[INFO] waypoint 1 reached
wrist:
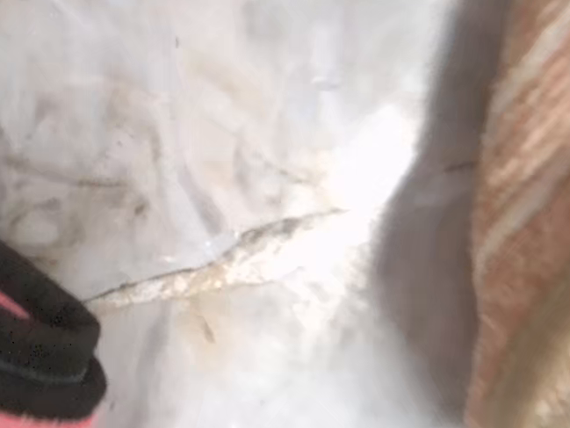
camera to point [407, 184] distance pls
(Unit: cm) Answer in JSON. {"answer_cm": 12.0}
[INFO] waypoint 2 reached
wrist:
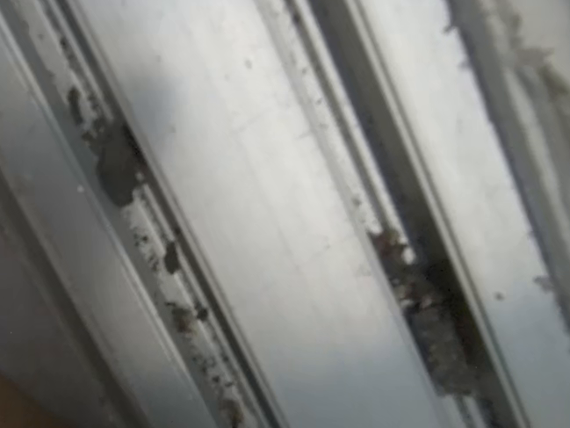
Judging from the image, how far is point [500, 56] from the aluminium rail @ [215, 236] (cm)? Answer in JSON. {"answer_cm": 3.9}
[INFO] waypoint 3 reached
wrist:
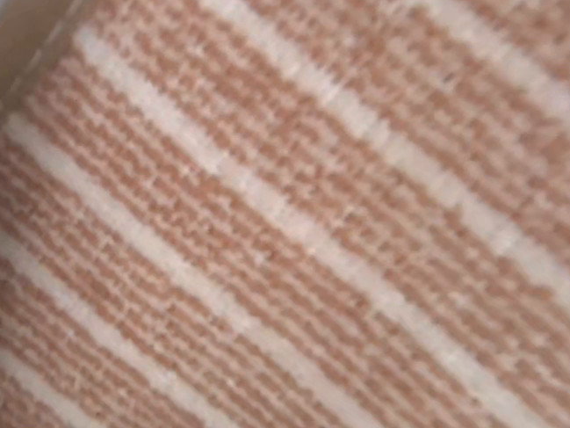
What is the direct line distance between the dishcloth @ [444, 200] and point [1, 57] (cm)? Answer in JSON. {"answer_cm": 6.1}
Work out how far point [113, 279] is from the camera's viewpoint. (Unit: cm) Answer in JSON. {"answer_cm": 8.2}
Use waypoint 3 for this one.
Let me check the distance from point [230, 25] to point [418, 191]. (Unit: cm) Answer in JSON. {"answer_cm": 3.1}
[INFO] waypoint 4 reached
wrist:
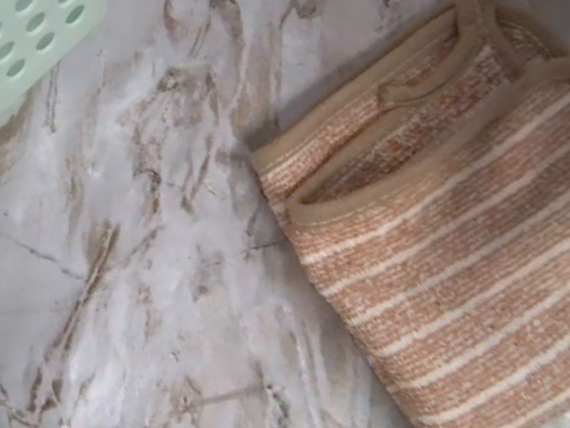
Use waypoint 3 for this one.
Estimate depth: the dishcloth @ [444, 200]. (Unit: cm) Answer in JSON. {"answer_cm": 8.1}
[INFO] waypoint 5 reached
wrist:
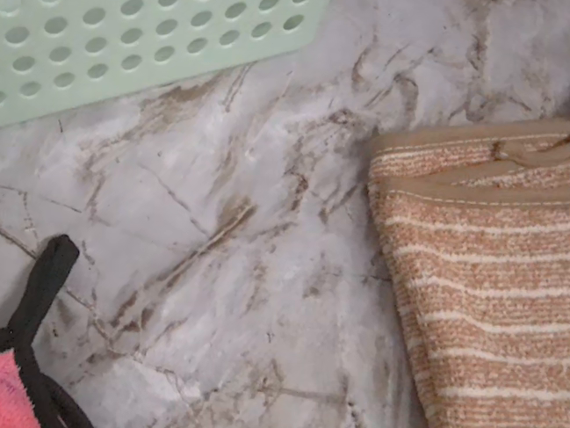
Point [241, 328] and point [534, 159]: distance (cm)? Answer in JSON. {"answer_cm": 14.7}
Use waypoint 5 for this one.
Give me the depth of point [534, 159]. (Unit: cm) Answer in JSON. {"answer_cm": 28.9}
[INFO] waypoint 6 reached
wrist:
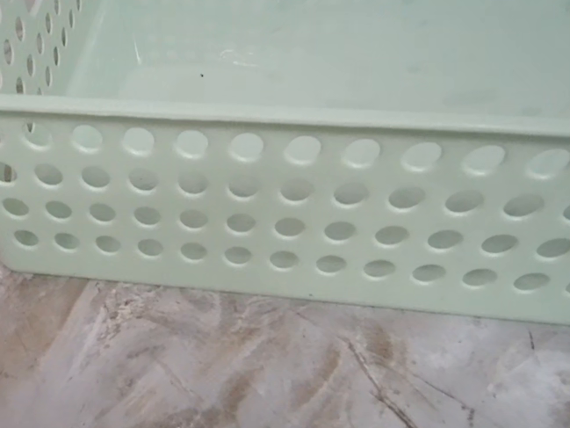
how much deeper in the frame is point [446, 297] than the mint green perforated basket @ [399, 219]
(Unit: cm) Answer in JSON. {"answer_cm": 2.8}
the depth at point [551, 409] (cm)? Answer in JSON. {"answer_cm": 19.8}
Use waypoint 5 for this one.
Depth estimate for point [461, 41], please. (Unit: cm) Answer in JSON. {"answer_cm": 31.5}
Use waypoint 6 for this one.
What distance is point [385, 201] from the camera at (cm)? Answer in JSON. {"answer_cm": 17.4}
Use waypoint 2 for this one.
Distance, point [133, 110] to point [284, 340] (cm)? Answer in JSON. {"answer_cm": 3.6}
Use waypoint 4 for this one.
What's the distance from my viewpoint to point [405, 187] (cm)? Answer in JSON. {"answer_cm": 22.6}
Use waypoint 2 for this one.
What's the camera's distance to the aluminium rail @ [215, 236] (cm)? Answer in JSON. {"answer_cm": 7.9}
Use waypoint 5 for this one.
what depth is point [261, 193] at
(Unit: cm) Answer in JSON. {"answer_cm": 25.7}
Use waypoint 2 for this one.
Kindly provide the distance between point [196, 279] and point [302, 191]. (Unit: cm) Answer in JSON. {"answer_cm": 1.8}
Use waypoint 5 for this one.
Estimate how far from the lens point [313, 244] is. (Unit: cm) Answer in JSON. {"answer_cm": 25.3}
